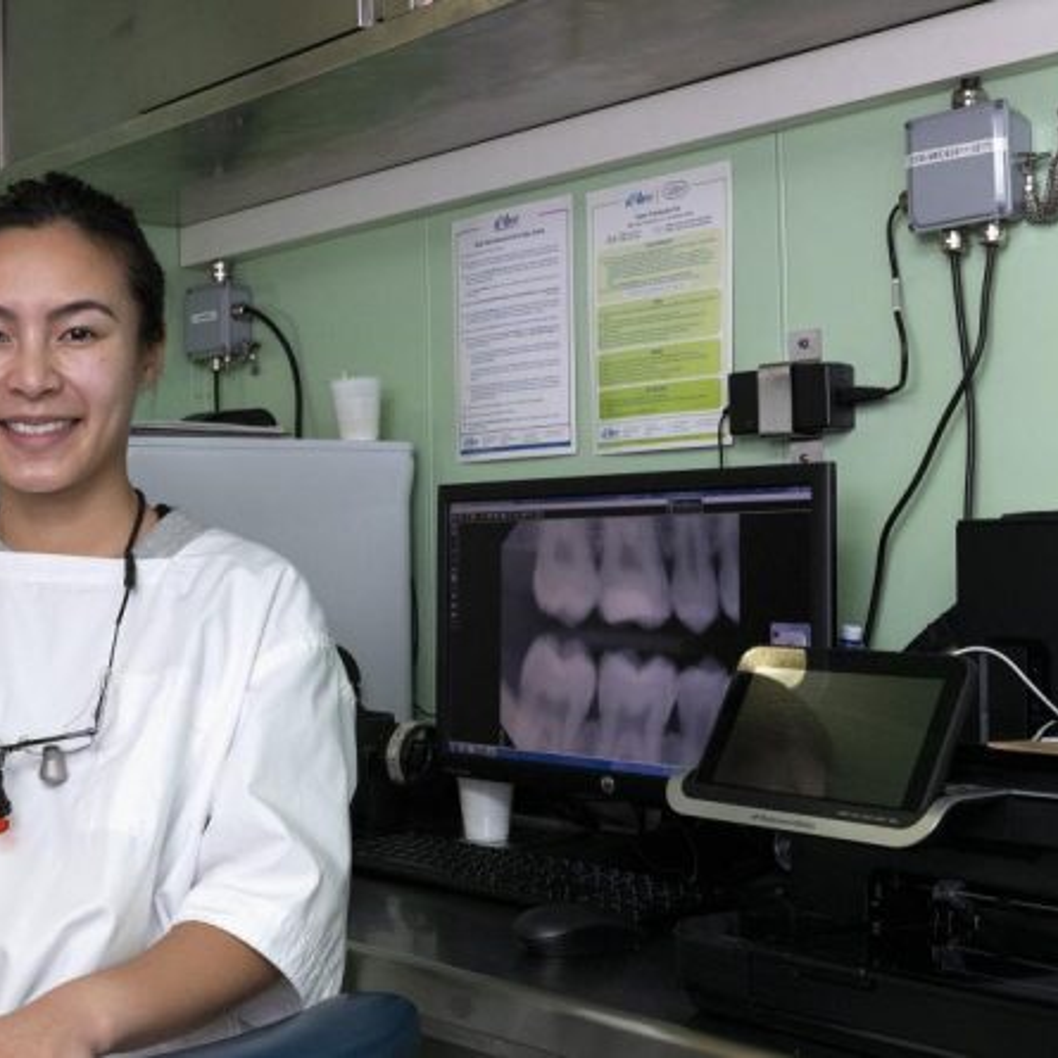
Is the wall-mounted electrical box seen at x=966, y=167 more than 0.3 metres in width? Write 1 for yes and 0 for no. 0
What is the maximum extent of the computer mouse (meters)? 0.11
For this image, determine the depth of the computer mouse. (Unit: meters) 2.16
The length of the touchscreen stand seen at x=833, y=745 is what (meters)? 0.23
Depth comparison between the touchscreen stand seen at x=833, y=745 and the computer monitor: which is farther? computer monitor
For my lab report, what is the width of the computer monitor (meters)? 0.42
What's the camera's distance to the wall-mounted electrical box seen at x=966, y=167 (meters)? 2.35
